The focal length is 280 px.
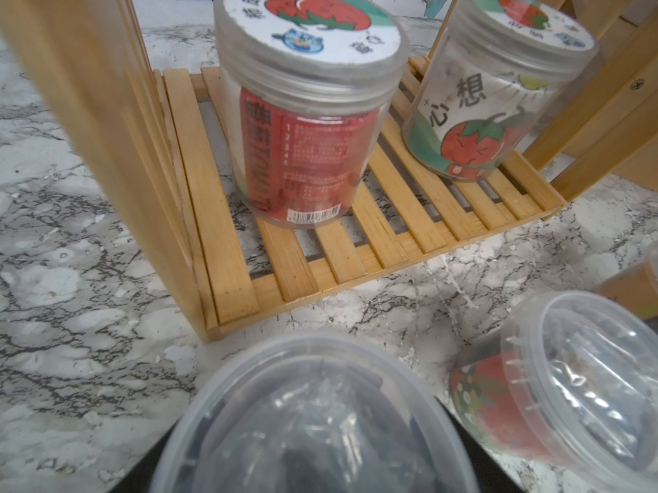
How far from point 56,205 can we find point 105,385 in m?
0.11

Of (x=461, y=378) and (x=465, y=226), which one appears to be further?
(x=465, y=226)

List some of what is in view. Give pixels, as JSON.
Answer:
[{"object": "cup", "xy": [313, 418]}]

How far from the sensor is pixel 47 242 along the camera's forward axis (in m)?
0.15

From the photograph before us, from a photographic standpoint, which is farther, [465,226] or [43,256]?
[465,226]

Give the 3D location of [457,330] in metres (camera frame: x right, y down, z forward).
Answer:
(0.082, 0.050, 0.181)

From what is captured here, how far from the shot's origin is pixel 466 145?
0.645 ft

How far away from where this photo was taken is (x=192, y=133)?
0.20 m

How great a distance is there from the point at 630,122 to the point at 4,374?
0.38 m

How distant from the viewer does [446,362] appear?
0.17 meters

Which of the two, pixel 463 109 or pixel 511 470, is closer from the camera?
pixel 511 470

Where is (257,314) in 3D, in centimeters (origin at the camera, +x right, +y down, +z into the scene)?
(-3.7, 3.3, 14.0)

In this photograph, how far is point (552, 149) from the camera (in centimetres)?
24.0

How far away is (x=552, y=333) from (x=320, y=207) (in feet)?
0.38

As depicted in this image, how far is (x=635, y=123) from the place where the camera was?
0.636 feet

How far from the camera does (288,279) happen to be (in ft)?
0.50

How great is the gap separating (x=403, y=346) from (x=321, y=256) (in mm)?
70

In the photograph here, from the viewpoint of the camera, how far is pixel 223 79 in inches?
4.77
